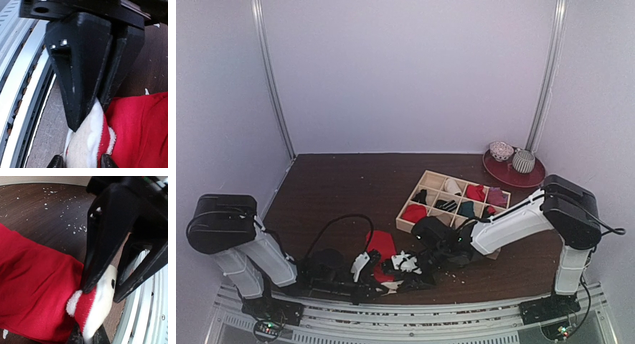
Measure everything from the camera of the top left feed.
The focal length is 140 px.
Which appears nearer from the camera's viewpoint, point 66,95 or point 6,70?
point 66,95

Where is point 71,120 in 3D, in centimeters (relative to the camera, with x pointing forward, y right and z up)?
(10.0, -0.9, -2.6)

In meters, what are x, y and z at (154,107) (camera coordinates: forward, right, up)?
(0.114, 0.061, -0.021)

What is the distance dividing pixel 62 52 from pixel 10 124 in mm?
88

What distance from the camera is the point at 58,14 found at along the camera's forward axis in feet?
0.22

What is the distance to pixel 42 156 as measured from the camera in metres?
0.11

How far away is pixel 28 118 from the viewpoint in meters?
0.13

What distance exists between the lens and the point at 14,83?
0.14m

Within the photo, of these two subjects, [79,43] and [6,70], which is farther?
[6,70]

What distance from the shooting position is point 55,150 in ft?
0.37

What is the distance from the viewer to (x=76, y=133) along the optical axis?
92mm

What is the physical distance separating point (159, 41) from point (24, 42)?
17.2cm

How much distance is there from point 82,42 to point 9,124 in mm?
110

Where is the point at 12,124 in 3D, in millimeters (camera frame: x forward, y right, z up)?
(128, -71, -41)

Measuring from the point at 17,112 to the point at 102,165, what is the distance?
9.8cm

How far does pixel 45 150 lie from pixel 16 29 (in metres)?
0.16

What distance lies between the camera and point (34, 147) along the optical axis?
114mm

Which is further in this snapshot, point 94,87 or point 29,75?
point 29,75

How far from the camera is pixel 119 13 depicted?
0.238ft

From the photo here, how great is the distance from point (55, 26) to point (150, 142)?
0.371ft

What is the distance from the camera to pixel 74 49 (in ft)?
0.24

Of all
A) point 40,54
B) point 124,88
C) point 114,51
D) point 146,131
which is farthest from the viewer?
point 40,54

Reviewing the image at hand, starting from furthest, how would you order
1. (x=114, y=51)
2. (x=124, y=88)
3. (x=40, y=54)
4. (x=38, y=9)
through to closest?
(x=40, y=54) > (x=124, y=88) > (x=114, y=51) > (x=38, y=9)
